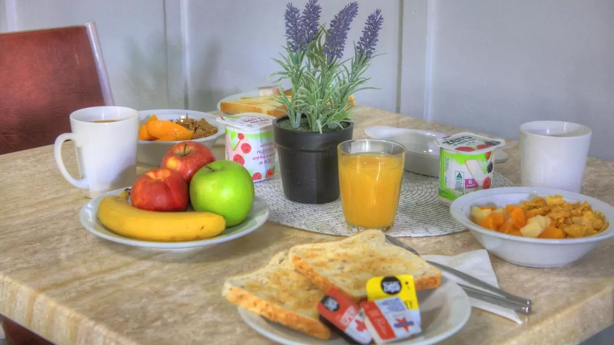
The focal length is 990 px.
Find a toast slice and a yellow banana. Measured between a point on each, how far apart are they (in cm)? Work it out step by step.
Toast slice: pixel (360, 264), depth ≈ 97.8 cm
Yellow banana: pixel (157, 222), depth ≈ 104.0 cm
Difference across the image ≈ 21.3 cm
Depth difference = 104.0 - 97.8 = 6.2 cm
Distance = √(difference across the image² + depth difference²) = √(21.3² + 6.2²) = 22.2 cm
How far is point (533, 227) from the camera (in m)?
1.016
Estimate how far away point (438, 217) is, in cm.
115.9
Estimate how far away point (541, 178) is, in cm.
117.4
